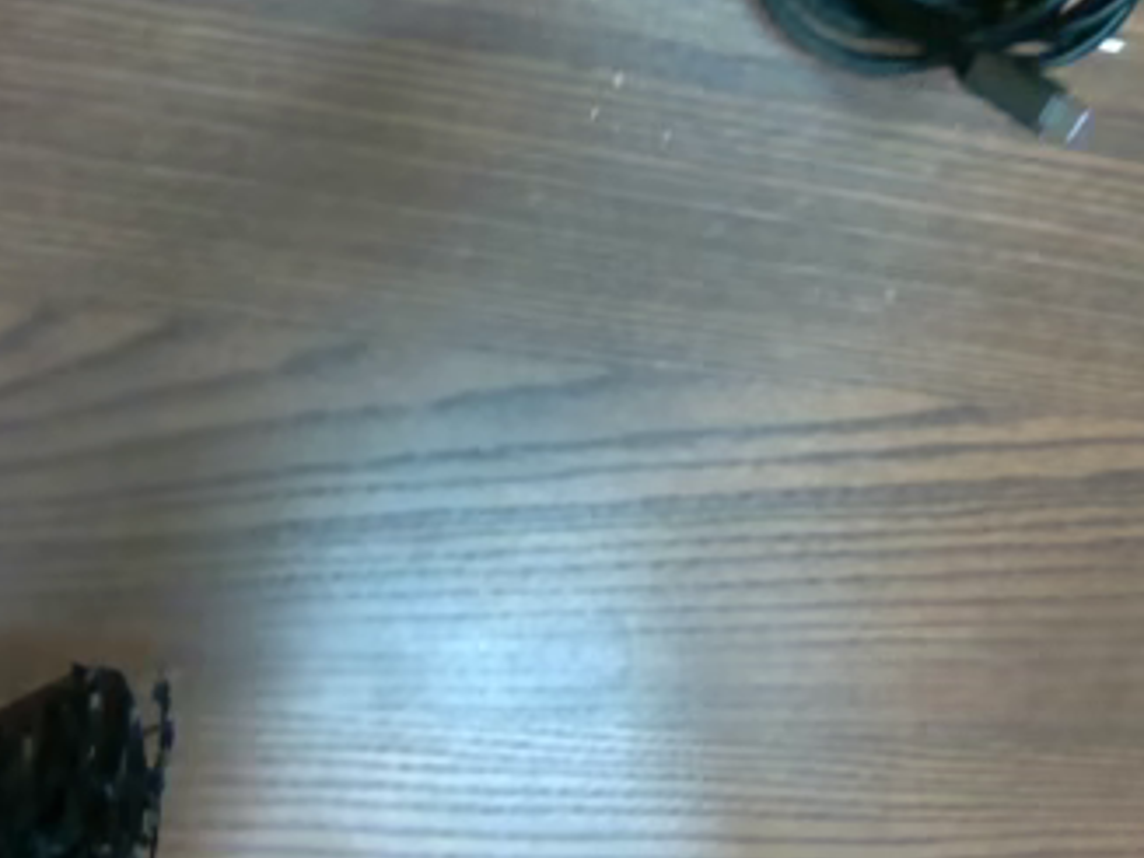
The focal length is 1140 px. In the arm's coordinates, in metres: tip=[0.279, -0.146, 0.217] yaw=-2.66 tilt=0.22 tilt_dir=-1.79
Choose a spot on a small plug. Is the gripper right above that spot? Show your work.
Small plug: at (1002, 75)
Going straight down, the gripper lands at: (586, 220)
Offset right in the picture ≈ 0.089 m
Offset up in the picture ≈ 0.044 m
Picture right, in the arm's axes = (cos(yaw), sin(yaw)) = (cos(-2.66), sin(-2.66)) = (-0.886, -0.463)
Picture up, in the arm's axes = (-sin(yaw), cos(yaw)) = (0.463, -0.886)
Move = offset right · picture right + offset up · picture up = 0.089 · (-0.886, -0.463) + 0.044 · (0.463, -0.886) = (-0.058, -0.080) m
New position = tip + move = (0.279, -0.146) + (-0.058, -0.080) = (0.221, -0.226) m
Length of the move = √((-0.058)² + (-0.080)²) = 0.099 m
Lined up (within 0.02 m)? 0.099 ≥ 0.02, so no
